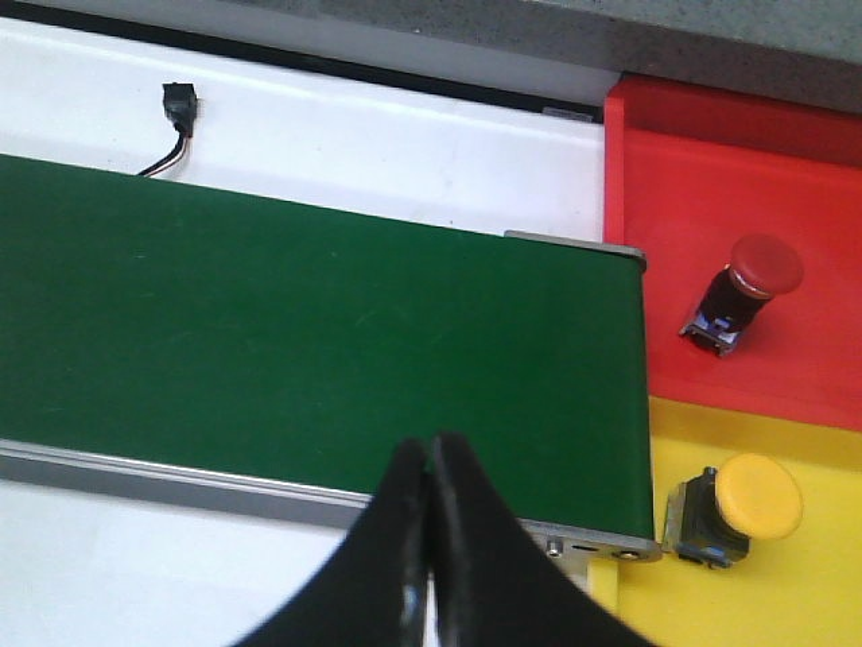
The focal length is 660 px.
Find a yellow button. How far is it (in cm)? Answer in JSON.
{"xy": [758, 495], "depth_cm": 29.3}
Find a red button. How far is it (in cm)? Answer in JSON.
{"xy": [768, 263], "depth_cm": 36.0}
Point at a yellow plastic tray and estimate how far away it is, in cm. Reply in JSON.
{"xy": [795, 592], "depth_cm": 34.3}
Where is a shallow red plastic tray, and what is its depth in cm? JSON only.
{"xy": [710, 167], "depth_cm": 49.9}
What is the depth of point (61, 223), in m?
0.341
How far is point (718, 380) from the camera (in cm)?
40.6
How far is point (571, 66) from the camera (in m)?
0.481
